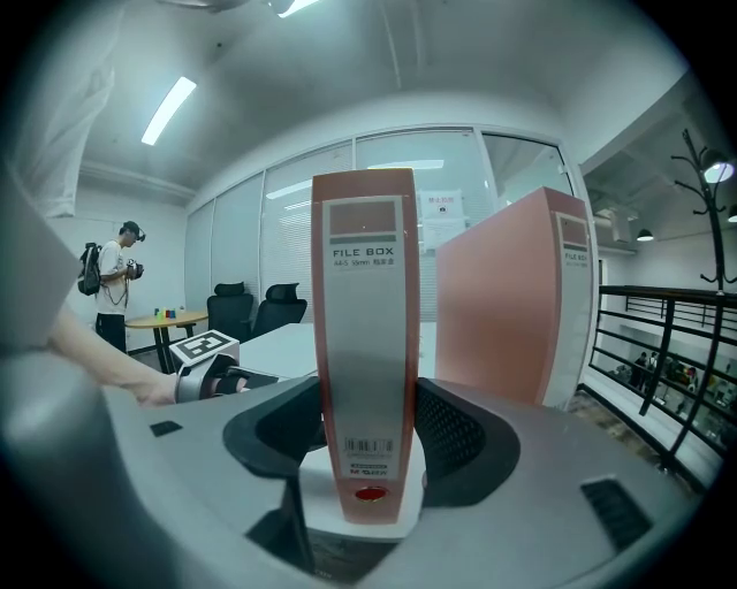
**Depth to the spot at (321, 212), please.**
3.2 inches

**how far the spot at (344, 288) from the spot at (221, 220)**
111.8 inches

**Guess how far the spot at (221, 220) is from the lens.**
73.8 inches

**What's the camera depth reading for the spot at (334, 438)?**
3.6 inches

